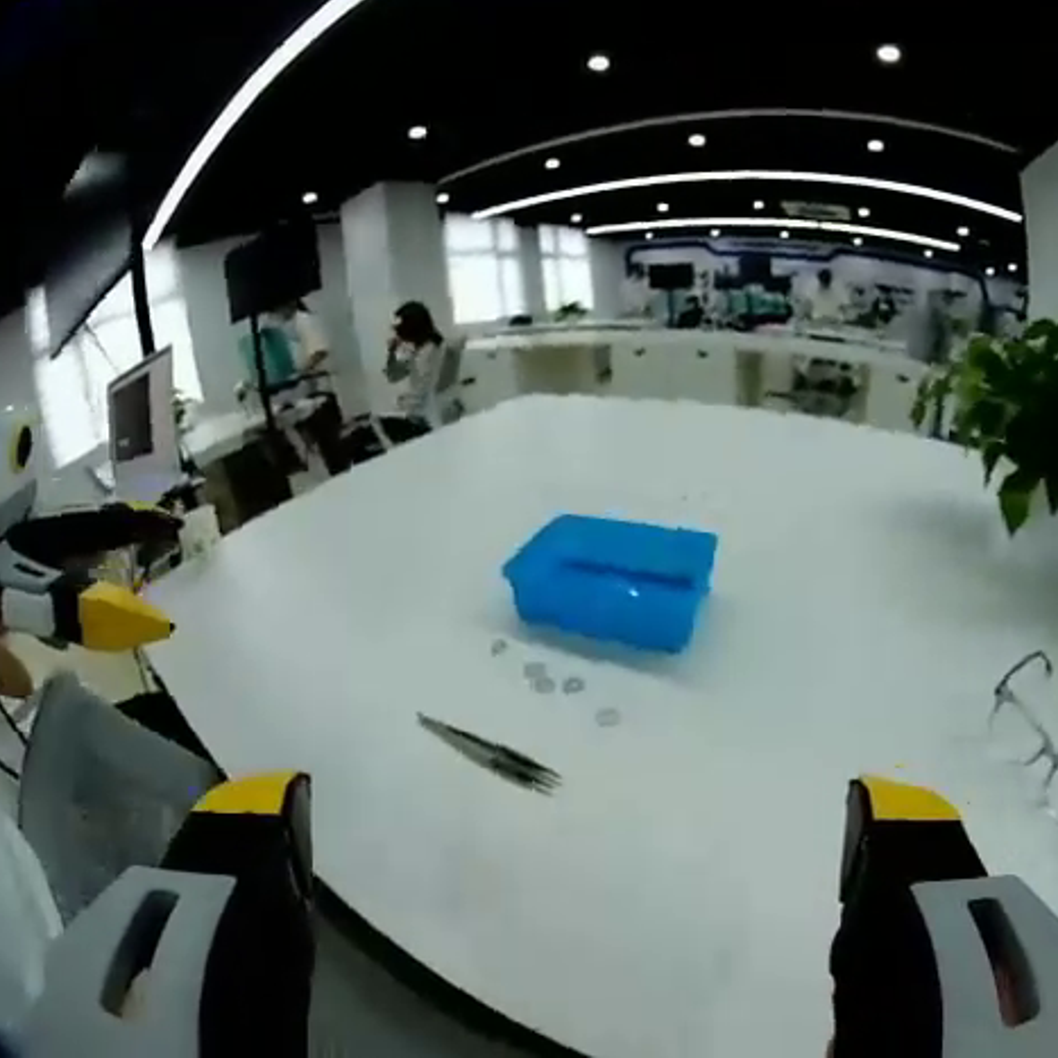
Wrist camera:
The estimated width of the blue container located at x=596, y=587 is 16.3 cm.
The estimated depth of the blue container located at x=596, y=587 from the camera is 37.0 cm.
